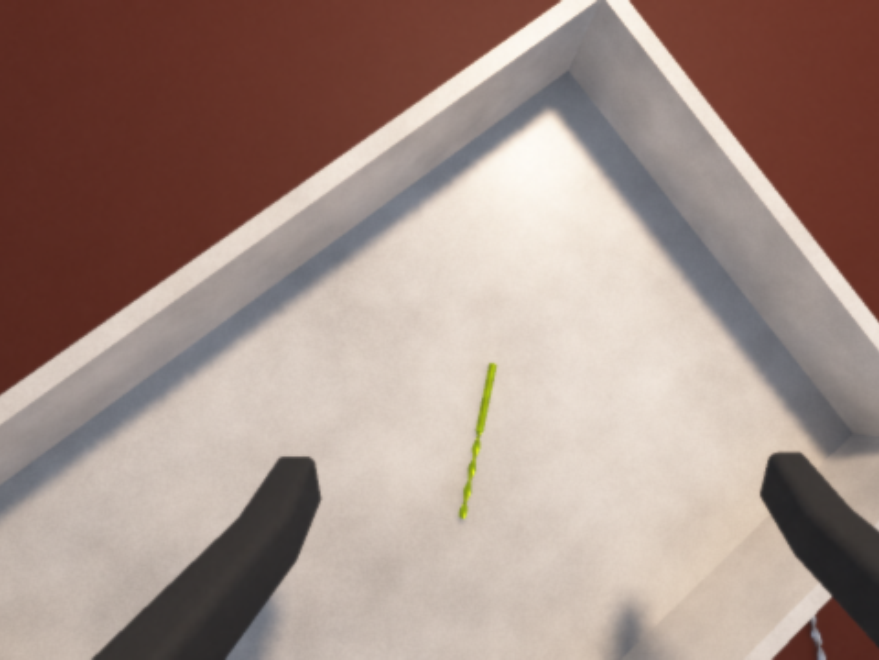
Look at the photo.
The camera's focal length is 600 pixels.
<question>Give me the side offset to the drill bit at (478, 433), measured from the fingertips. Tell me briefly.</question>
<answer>Just about 1.8 centimetres to the left.</answer>
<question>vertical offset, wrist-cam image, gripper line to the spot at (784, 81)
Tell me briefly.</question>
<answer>7.7 centimetres up in the tool frame.</answer>
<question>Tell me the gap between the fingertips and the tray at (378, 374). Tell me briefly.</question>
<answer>Close to 9.2 centimetres.</answer>
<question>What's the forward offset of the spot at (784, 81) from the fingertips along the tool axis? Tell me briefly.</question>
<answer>About 15.6 centimetres along the axis.</answer>
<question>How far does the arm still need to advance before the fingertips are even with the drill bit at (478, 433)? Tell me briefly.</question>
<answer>Around 6.5 centimetres to go.</answer>
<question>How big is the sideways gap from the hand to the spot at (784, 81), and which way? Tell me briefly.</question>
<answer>Something like 10.9 centimetres to the right.</answer>
